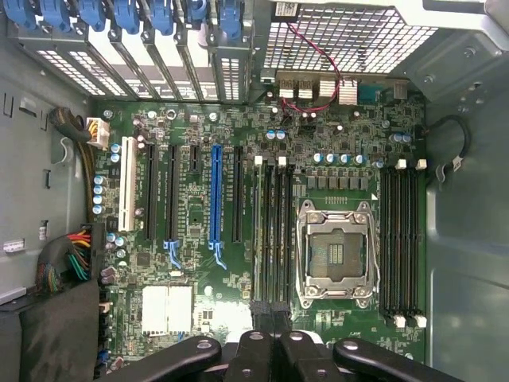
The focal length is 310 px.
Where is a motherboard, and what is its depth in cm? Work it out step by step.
Pixel: (232, 206)
Edge pixels: (107, 230), (424, 228)
Size in pixels = sqrt((424 - 107)^2 + (230 - 228)^2) = 317 px
Physical size: about 30.6 cm
Distance from the camera = focal length * physical size / size in pixels = 310 * 30.6 / 317 = 29.9 cm
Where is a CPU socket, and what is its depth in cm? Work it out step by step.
Pixel: (336, 266)
Edge pixels: (337, 211), (337, 298)
Size in pixels = 298 - 211 = 87 px
Physical size: about 8.4 cm
Distance from the camera = focal length * physical size / size in pixels = 310 * 8.4 / 87 = 29.9 cm
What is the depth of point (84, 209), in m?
0.293
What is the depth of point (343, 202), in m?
0.307
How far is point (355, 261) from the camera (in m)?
0.303
